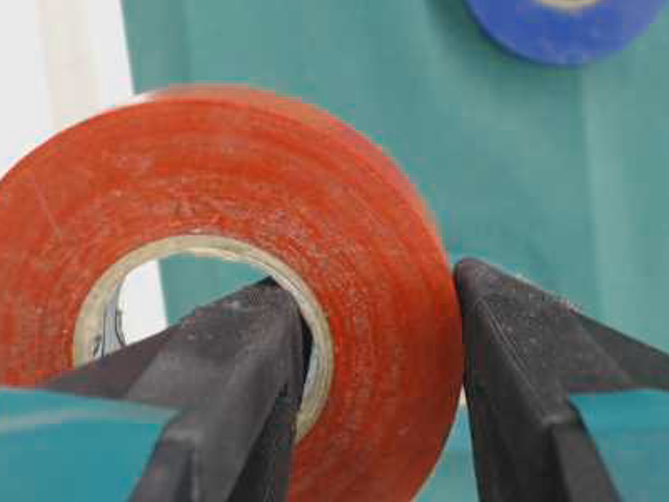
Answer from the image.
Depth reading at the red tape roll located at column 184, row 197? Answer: ~142mm
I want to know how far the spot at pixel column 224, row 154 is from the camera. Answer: ~140mm
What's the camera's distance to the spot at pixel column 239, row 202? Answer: ~142mm
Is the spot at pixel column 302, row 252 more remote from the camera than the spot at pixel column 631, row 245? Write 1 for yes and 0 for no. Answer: 0
